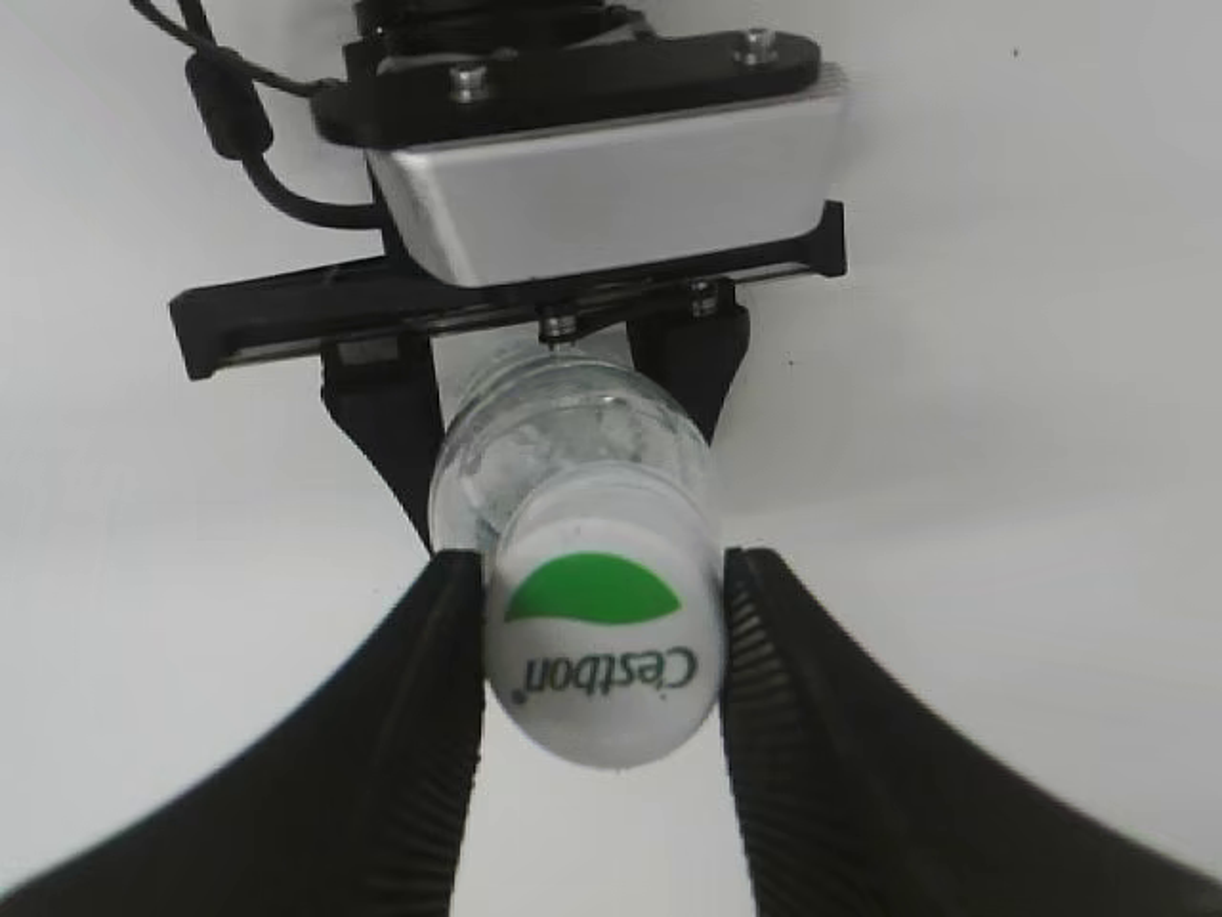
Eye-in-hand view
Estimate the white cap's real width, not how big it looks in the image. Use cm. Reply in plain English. Probably around 2.6 centimetres.
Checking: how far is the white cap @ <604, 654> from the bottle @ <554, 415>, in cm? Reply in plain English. It's about 6.9 centimetres.
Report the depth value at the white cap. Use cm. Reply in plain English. About 10.3 centimetres from the camera.
